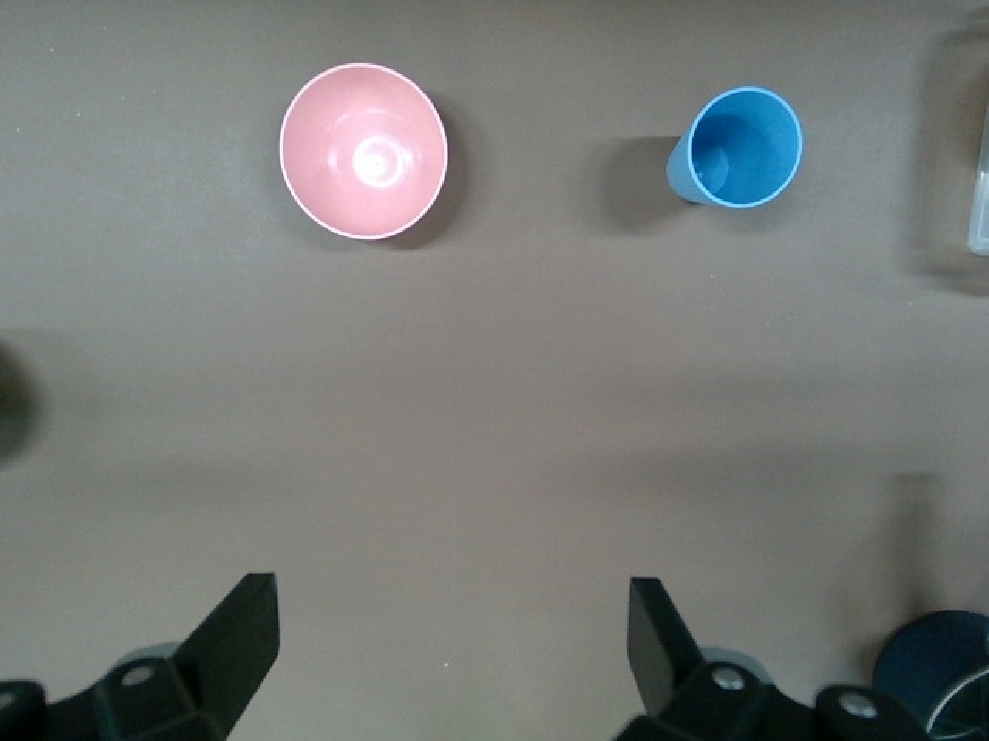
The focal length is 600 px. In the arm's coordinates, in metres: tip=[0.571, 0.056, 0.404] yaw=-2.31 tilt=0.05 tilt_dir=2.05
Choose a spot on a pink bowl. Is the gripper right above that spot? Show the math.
Pink bowl: at (362, 145)
Where the gripper would land: (489, 366)
Gap right in the image ~ -0.108 m
Gap up in the image ~ 0.198 m
Image right, in the arm's axes = (cos(yaw), sin(yaw)) = (cos(-2.31), sin(-2.31)) = (-0.674, -0.739)
Image up, in the arm's axes = (-sin(yaw), cos(yaw)) = (0.739, -0.674)
Move = gap right * image right + gap up * image up = -0.108 * (-0.674, -0.739) + 0.198 * (0.739, -0.674) = (0.219, -0.054) m
Target = tip + move = (0.571, 0.056) + (0.219, -0.054) = (0.790, 0.002) m
Distance to move = sqrt(0.219**2 + (-0.054)**2) = 0.226 m
Lined up (within 0.02 m)? 0.226 >= 0.02, so no
